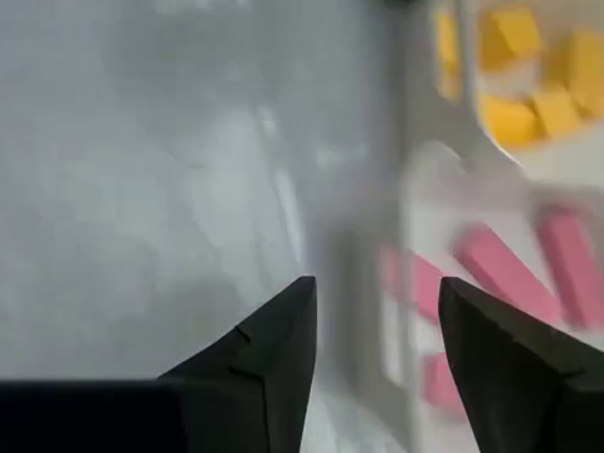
Input: If the pink bar located at (442, 395) is towed to the right on screen, is it being pulled toward the pink block located at (561, 234)?
Output: yes
Input: If air were blown at the pink bar located at (442, 395) from the photo's middle outward, which way would the pink bar located at (442, 395) be pushed, right or left?
Output: right
